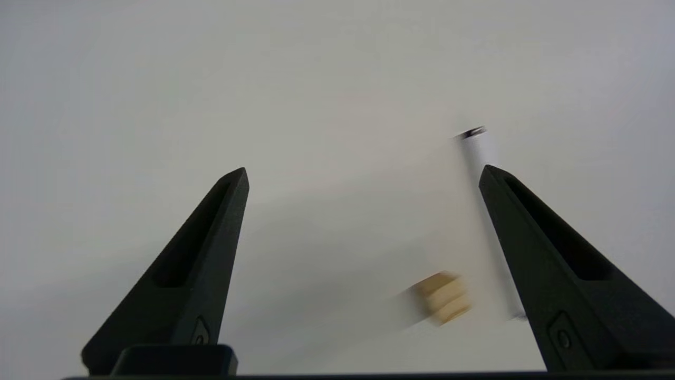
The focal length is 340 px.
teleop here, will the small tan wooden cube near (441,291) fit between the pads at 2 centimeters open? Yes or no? No
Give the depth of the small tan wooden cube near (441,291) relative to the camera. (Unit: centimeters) The camera is 23 centimeters from the small tan wooden cube near (441,291).
